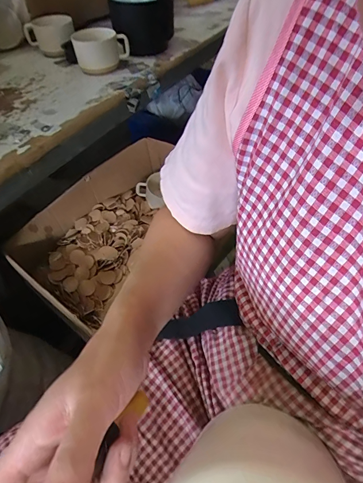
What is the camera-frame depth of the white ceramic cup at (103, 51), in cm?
71.9
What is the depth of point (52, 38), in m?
0.749
